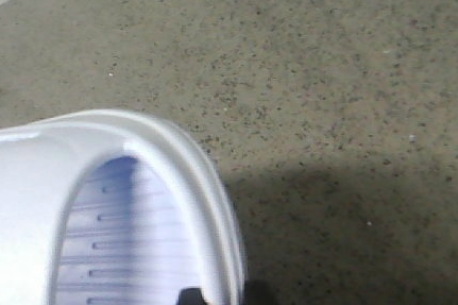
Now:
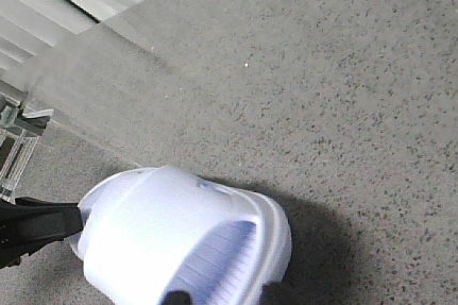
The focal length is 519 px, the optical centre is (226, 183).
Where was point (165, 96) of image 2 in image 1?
[16, 115]
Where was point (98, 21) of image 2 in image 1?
out of view
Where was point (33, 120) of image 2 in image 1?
out of view
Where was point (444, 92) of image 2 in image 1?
[320, 81]
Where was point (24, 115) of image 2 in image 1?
out of view
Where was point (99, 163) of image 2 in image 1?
out of view
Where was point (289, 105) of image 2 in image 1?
[167, 109]
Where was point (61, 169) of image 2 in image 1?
out of view
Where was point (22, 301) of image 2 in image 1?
out of view
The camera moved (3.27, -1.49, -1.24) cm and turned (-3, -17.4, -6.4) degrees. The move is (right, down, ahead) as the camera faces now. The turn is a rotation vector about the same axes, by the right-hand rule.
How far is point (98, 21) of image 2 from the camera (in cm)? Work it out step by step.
Same point in image 1: out of view, so can't triangulate
Depth ~ 100.4 cm
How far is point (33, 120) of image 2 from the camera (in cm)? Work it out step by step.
Same point in image 1: out of view, so can't triangulate
Depth ~ 103.4 cm
